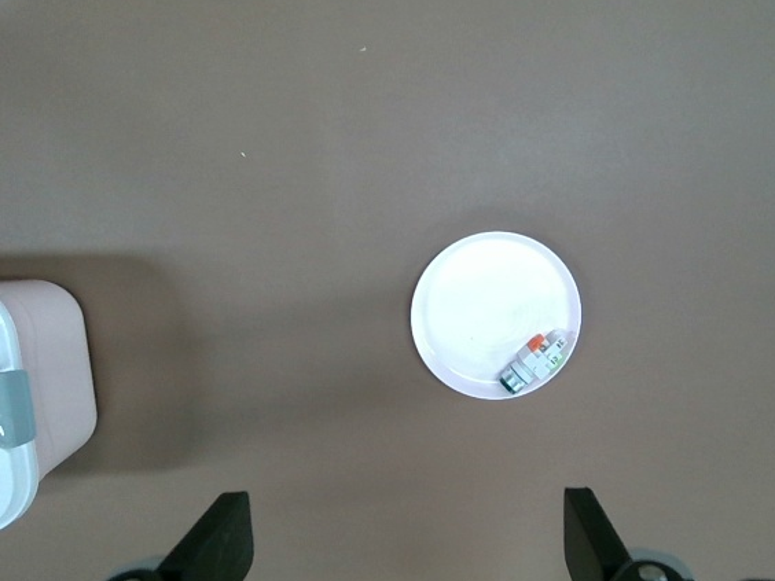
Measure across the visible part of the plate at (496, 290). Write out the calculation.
Real span: about 18.5 cm
Opposite edges: (411, 315), (580, 315)
Span in the image = 580 - 411 = 169 px
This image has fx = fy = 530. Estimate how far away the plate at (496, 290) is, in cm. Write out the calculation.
Distance from the camera = focal length * real span / span in the image = 530 * 18.5 / 169 = 58.0 cm
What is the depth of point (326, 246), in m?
0.581
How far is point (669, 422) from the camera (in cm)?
61.5
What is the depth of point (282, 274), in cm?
58.5
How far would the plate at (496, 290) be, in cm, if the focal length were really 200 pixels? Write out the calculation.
Distance from the camera = focal length * real span / span in the image = 200 * 18.5 / 169 = 21.9 cm
